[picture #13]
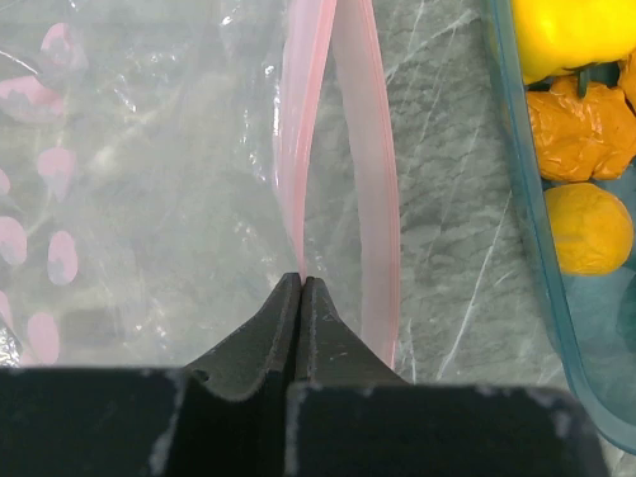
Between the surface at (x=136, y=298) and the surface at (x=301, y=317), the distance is 23.2 centimeters.
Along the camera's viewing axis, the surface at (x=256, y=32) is 30.0 centimeters out.
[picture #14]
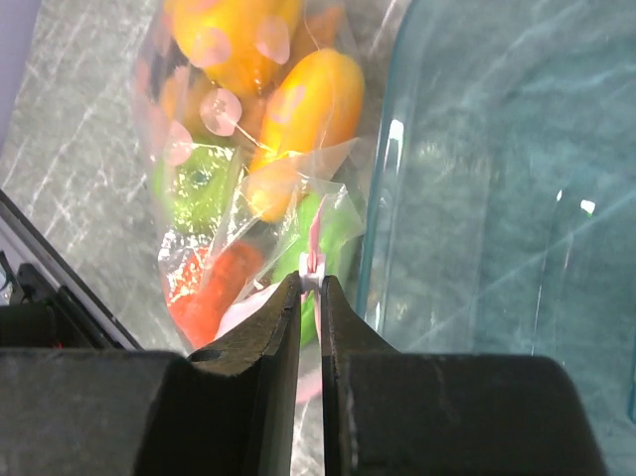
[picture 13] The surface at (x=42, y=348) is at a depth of 31.1 centimeters.
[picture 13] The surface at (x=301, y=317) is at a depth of 11.1 centimeters.
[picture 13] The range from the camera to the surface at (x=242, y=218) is 31.5 centimeters.
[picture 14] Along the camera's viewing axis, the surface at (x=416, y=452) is 2.9 centimeters out.
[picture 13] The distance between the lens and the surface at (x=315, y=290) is 12.7 centimeters.
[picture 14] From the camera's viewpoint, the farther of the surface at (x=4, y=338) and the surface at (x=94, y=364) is the surface at (x=4, y=338).
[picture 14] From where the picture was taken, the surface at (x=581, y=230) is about 21.1 centimeters away.
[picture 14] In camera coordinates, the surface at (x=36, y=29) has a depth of 52.1 centimeters.
